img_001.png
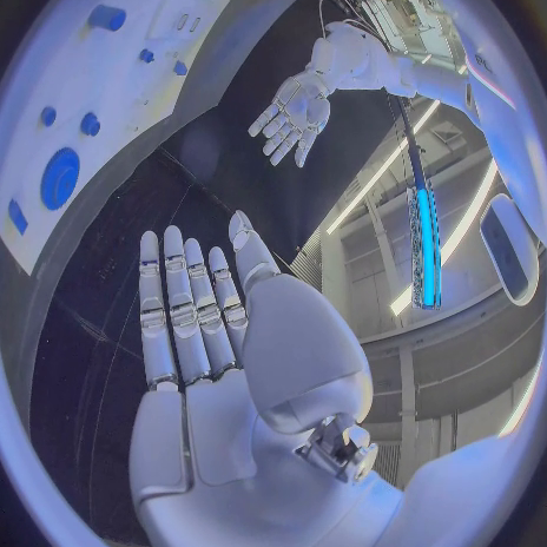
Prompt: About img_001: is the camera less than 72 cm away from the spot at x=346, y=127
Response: No

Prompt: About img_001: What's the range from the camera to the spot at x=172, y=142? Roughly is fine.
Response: From the lens, the spot at x=172, y=142 is about 68 cm away.

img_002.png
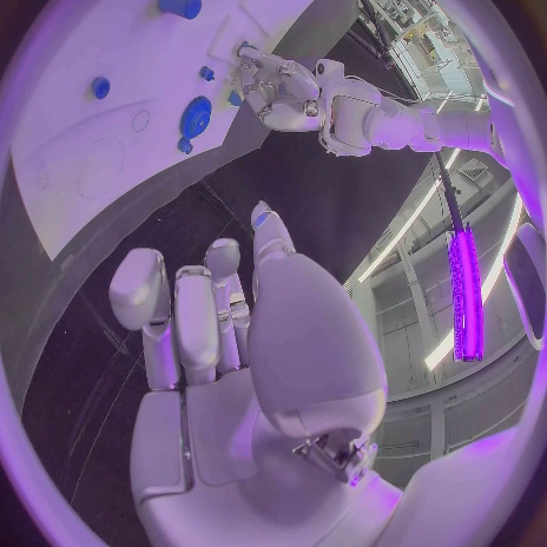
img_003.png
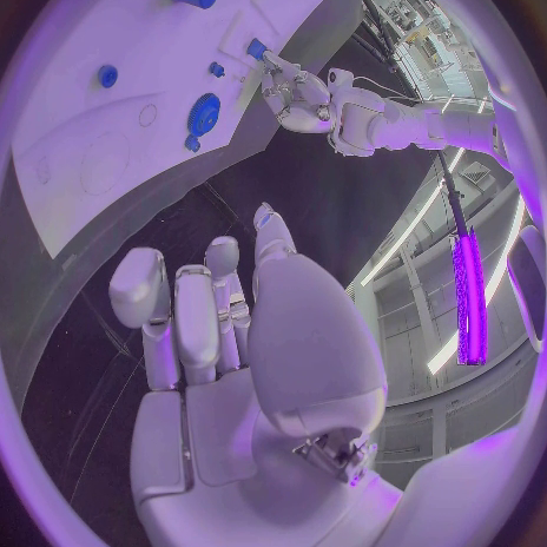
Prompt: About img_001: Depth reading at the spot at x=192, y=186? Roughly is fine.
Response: From the lens, the spot at x=192, y=186 is about 80 cm away.

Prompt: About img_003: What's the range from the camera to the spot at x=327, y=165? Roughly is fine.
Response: Along the camera's viewing axis, the spot at x=327, y=165 is 95 cm out.

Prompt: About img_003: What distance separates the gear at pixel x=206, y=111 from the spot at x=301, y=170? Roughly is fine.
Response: The distance from the gear at pixel x=206, y=111 to the spot at x=301, y=170 is 92 cm.

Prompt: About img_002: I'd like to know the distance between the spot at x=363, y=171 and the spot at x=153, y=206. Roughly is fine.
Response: The distance from the spot at x=363, y=171 to the spot at x=153, y=206 is 125 cm.

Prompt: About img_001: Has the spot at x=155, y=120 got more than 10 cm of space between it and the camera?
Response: Yes

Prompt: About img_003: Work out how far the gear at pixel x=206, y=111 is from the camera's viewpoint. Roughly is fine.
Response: The image puts the gear at pixel x=206, y=111 at a depth of 17 cm.

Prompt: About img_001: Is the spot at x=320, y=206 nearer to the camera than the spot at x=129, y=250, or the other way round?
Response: Comparing how far the spot at x=129, y=250 and the spot at x=320, y=206 are from the camera, the nearer is the spot at x=129, y=250.

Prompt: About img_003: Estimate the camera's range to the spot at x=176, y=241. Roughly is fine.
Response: The spot at x=176, y=241 lies at roughly 66 cm from the camera.

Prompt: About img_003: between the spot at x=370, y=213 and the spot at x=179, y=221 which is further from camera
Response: Seen from the camera, of the spot at x=370, y=213 and the spot at x=179, y=221 the further one is the spot at x=370, y=213.

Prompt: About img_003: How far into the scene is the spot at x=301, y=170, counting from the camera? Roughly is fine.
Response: The spot at x=301, y=170 has a depth from the camera of 96 cm.

